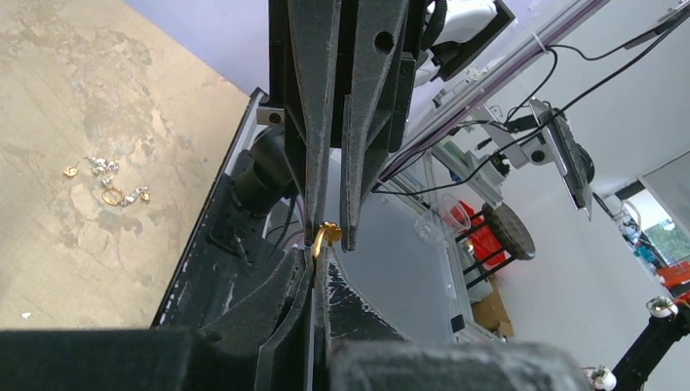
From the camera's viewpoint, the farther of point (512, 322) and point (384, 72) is point (512, 322).
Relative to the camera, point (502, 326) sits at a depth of 8.3 ft.
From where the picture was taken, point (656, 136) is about 8.2 ft away.
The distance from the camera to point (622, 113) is 7.8 ft.
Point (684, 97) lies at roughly 7.6 ft from the camera.
